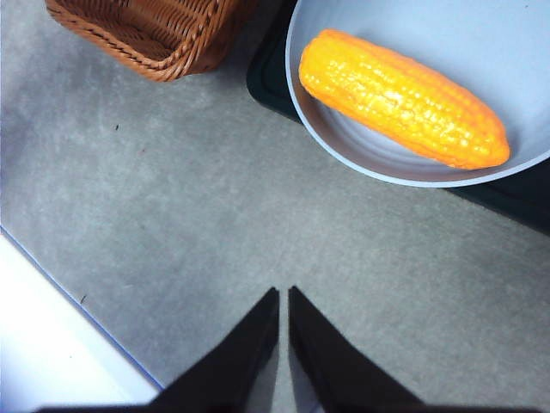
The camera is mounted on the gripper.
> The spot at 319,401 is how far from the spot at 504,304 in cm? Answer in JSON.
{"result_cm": 19.3}
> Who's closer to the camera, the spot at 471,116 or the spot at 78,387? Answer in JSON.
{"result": "spot at 471,116"}
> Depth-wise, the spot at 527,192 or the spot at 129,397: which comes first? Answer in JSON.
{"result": "spot at 527,192"}
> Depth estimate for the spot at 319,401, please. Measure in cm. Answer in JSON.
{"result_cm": 7.1}
